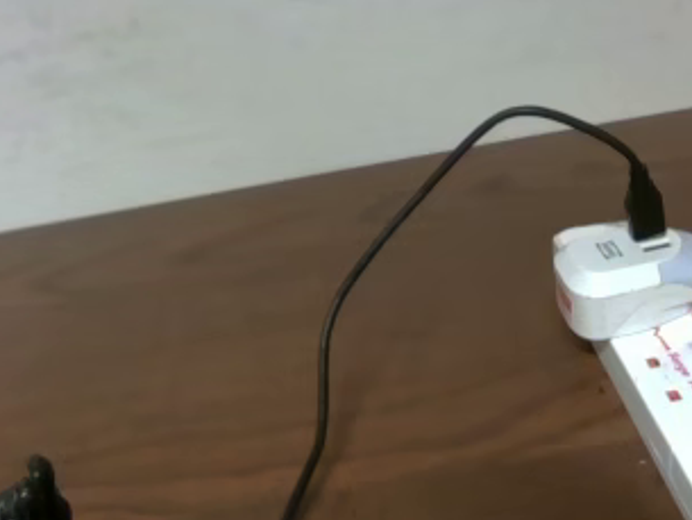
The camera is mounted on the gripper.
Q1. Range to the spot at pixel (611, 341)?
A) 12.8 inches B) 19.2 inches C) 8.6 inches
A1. A

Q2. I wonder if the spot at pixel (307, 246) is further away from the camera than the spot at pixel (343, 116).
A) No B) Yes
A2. A

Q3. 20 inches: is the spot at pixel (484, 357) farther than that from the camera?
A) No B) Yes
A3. A

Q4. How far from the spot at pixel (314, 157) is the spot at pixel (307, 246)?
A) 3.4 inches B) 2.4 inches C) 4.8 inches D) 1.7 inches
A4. C

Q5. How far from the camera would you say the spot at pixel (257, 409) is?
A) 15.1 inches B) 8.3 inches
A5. A

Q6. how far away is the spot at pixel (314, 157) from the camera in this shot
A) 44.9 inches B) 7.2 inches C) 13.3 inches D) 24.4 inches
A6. D

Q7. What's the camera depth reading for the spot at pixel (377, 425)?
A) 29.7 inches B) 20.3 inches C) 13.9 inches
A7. C

